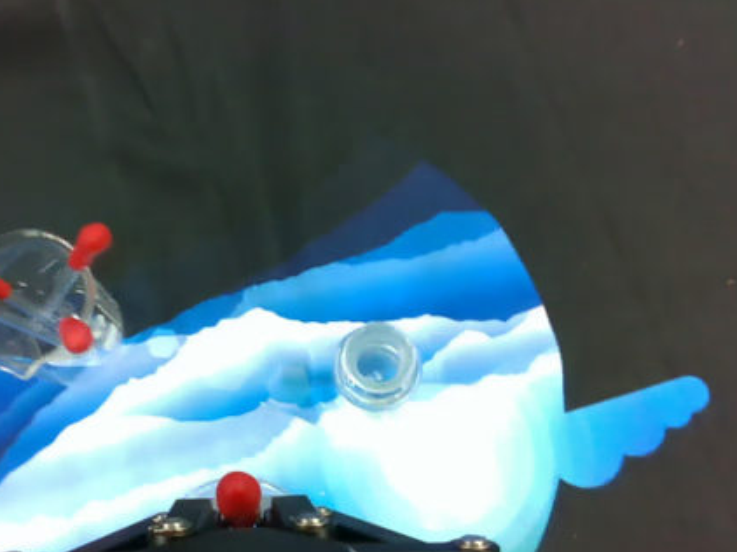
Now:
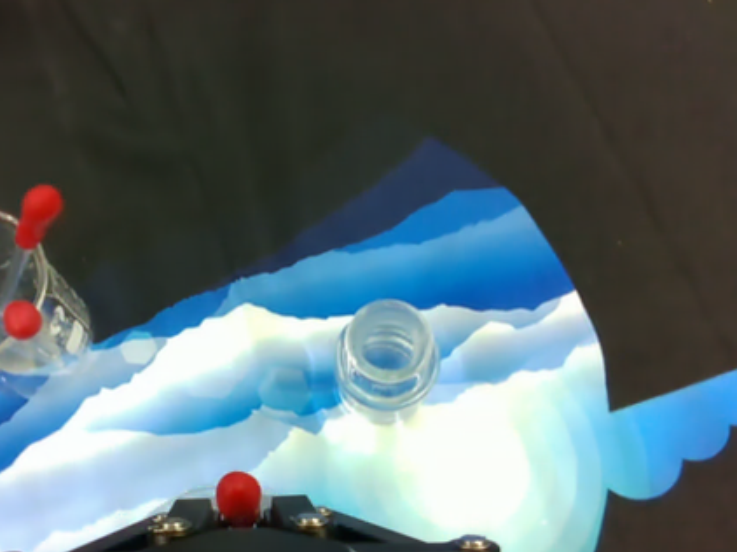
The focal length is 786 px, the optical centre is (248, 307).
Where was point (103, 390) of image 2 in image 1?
[132, 379]
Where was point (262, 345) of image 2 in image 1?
[272, 346]
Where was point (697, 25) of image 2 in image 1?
[667, 67]
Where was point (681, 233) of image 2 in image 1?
[637, 258]
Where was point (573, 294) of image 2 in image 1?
[540, 308]
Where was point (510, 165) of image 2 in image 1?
[493, 191]
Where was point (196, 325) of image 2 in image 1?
[213, 325]
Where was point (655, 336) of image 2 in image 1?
[608, 348]
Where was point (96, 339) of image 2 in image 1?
[127, 335]
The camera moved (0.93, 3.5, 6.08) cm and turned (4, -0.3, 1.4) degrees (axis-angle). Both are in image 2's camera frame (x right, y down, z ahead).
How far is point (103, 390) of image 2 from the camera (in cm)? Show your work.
In image 1: (132, 379)
Lens distortion: small
Corrected for the turn = (132, 379) rotated by (-4, 0.3, -1.4) degrees = (138, 437)
Parallax in y = 437 - 390 = 47 px
Pixels from centre = 437 - 307 = 130 px
Depth = (focal length * move down - pixels from centre * move ahead) / parallax = (786 * 3.5 - 130 * 6.08) / 47 = (2751 - 790.4) / 47 = 1960.6 / 47 = 41.7 cm
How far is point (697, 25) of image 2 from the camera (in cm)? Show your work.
In image 1: (667, 67)
Lens distortion: small
Corrected for the turn = (667, 67) rotated by (-4, 0.3, -1.4) degrees = (659, 115)
Parallax in y = 115 - 25 = 90 px
Pixels from centre = 115 - 307 = -192 px
Depth = (focal length * move down - pixels from centre * move ahead) / parallax = (786 * 3.5 - (-192) * 6.08) / 90 = (2751 - (-1167.36)) / 90 = 3918.36 / 90 = 43.5 cm
